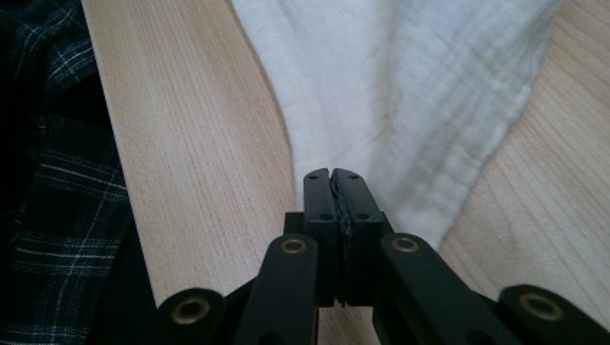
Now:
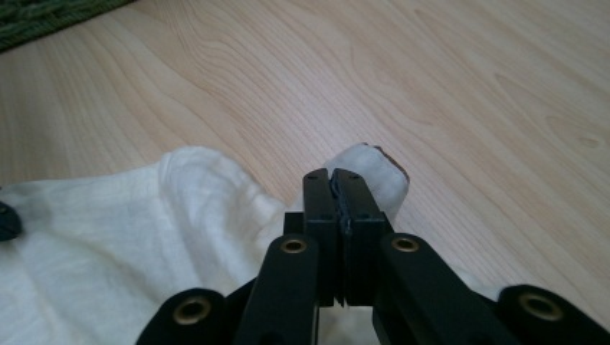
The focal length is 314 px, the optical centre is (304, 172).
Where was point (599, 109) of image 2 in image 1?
out of view
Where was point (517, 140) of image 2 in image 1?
out of view
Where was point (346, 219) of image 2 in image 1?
on the gripper
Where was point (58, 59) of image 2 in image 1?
out of view
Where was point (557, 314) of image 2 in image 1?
on the gripper
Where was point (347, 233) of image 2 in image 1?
on the gripper
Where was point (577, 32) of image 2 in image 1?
out of view
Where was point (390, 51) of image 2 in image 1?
out of view
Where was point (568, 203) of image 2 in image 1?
out of view
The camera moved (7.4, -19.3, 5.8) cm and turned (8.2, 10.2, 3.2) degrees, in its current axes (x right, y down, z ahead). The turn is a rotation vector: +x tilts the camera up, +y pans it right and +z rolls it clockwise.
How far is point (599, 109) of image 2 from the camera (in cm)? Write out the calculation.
Same point in image 1: out of view, so can't triangulate
Depth by eye ~ 18.2 cm
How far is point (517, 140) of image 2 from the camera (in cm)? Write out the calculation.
Same point in image 1: out of view, so can't triangulate
Depth by eye ~ 17.4 cm
